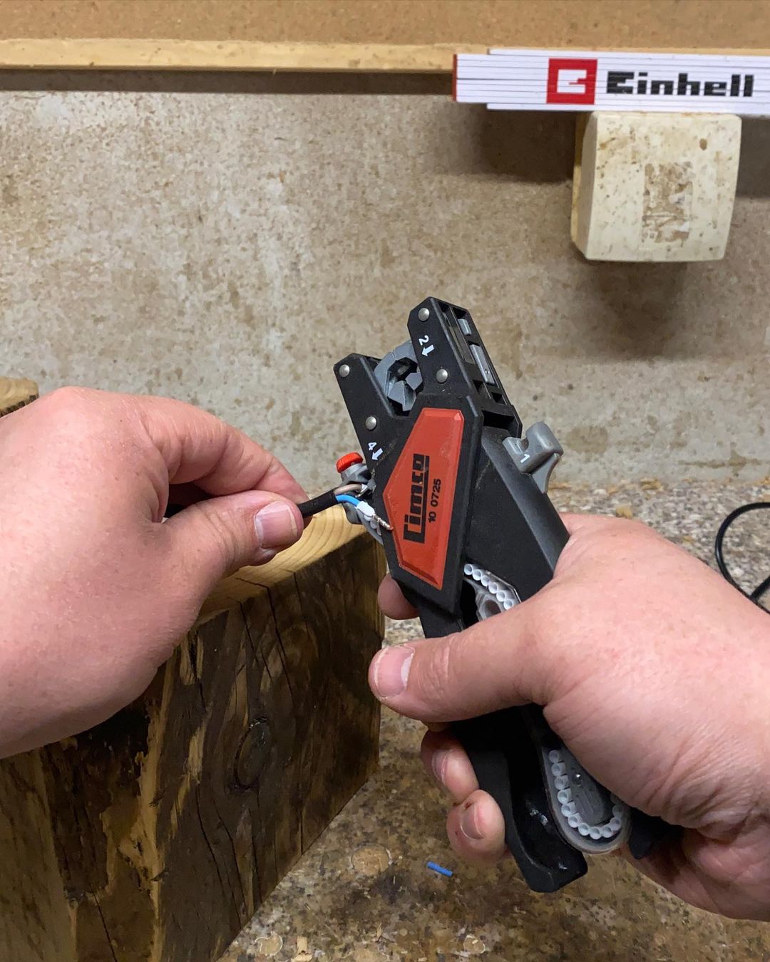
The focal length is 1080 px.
(1) Distance, the spot at pixel (124, 459) to the orange label on tool at (425, 492)?
Solution: 0.098 m.
(2) What distance separates the orange label on tool from the camera?
Solution: 0.360 m.
(3) Please determine whether the spot at pixel (119, 442) is closer to the camera than the spot at pixel (421, 816). Return a boolean.
Solution: True
